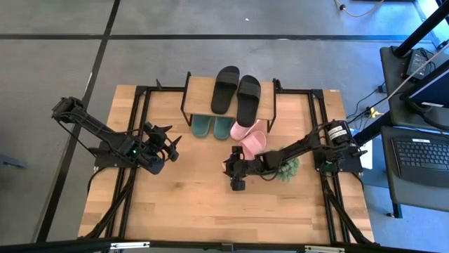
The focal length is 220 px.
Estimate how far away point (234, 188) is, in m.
0.91
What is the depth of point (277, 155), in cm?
79.8
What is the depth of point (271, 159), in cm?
81.3
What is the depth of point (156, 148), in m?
0.82
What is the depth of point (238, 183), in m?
0.92
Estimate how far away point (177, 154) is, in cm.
83.7
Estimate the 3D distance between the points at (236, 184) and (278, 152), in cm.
23.6
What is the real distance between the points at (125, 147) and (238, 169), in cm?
39.8
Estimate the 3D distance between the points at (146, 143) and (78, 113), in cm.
23.5
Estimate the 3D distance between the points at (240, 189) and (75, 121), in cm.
64.3
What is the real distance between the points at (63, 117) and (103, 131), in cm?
13.3
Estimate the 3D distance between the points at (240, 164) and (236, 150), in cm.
12.4
